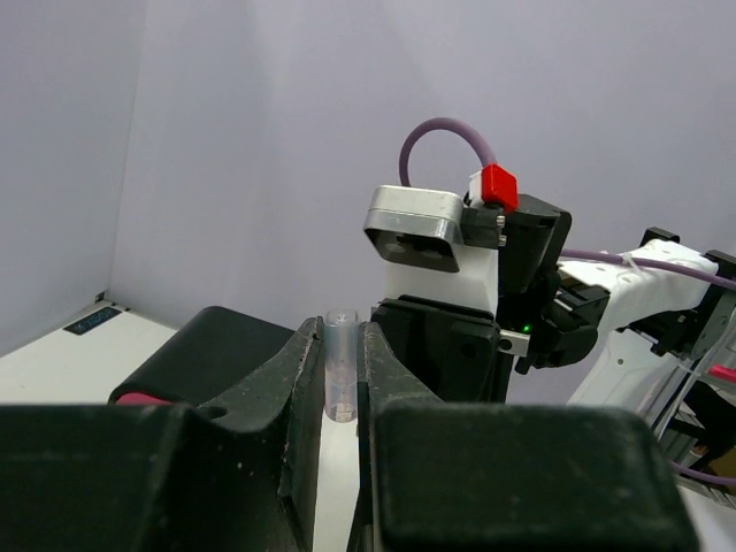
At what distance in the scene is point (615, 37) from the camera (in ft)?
2.063

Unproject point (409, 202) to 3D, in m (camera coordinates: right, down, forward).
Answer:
(0.022, -0.034, 0.198)

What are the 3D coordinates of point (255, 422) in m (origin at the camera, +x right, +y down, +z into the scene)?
(-0.016, 0.021, 0.068)

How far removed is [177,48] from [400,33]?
36.9 centimetres

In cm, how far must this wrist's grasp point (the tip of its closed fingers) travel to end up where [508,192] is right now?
10.9

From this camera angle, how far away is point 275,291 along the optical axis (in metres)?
0.848

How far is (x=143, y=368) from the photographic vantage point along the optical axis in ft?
1.436

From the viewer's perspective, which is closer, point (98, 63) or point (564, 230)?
point (564, 230)

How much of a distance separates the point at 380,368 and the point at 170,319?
0.891m

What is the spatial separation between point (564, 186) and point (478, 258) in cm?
57.1

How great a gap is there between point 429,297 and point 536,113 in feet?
1.858

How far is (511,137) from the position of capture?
0.695m

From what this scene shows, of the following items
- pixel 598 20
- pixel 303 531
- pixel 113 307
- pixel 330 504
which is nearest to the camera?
pixel 303 531

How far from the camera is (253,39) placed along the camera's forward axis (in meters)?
0.714

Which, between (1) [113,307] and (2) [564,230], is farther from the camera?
(1) [113,307]

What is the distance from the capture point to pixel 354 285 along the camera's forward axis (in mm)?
819

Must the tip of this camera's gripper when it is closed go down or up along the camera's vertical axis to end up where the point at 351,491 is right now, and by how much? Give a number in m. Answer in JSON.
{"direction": "down", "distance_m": 0.270}

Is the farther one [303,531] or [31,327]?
[31,327]

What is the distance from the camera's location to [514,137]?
69.4cm

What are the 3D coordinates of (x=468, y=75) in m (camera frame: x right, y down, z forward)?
(0.165, -0.309, 0.677)

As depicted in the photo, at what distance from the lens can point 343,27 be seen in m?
0.685

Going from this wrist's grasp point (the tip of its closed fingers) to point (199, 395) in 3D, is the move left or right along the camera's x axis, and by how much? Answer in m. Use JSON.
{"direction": "left", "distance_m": 0.145}

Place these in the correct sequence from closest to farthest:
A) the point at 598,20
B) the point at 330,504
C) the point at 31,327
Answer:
1. the point at 330,504
2. the point at 598,20
3. the point at 31,327

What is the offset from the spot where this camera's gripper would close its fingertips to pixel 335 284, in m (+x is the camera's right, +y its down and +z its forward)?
(-0.039, -0.009, 0.675)

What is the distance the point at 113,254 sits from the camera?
2.889ft

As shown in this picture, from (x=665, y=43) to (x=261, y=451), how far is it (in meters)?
0.796

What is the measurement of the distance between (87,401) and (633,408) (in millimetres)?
689
